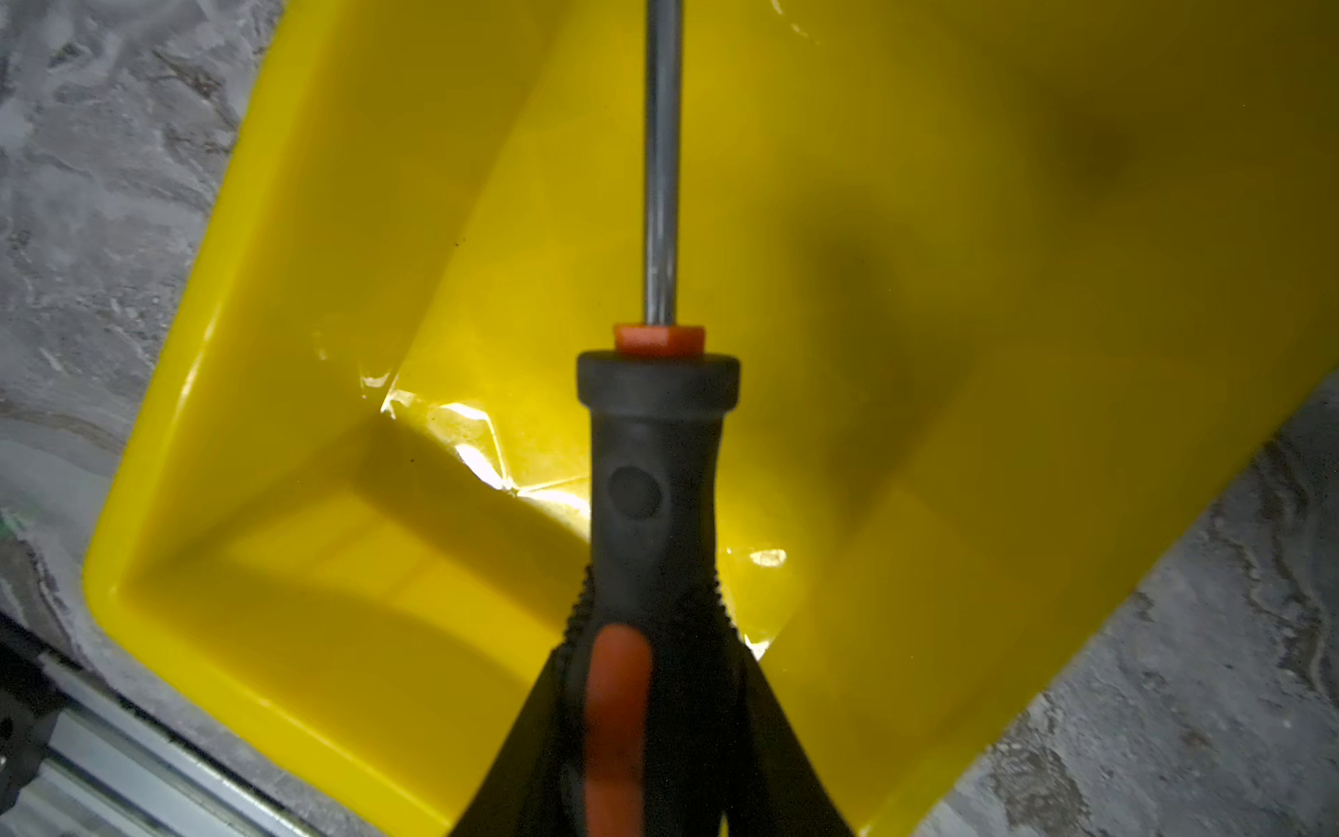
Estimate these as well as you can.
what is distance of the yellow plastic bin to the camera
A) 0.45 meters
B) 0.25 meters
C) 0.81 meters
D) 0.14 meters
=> D)
